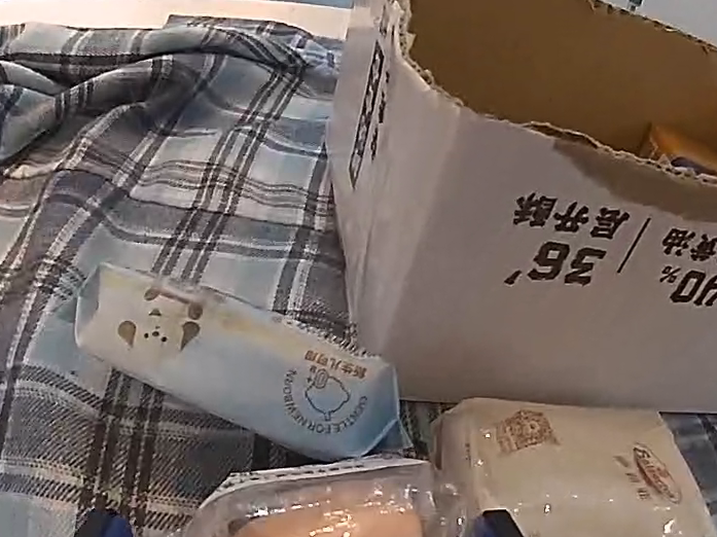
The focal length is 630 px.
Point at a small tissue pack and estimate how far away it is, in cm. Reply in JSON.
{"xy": [211, 350], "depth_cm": 13.7}
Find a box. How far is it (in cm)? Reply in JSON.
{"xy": [520, 257], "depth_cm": 14.1}
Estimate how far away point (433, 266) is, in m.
0.14
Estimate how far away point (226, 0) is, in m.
0.41
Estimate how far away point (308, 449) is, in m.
0.13
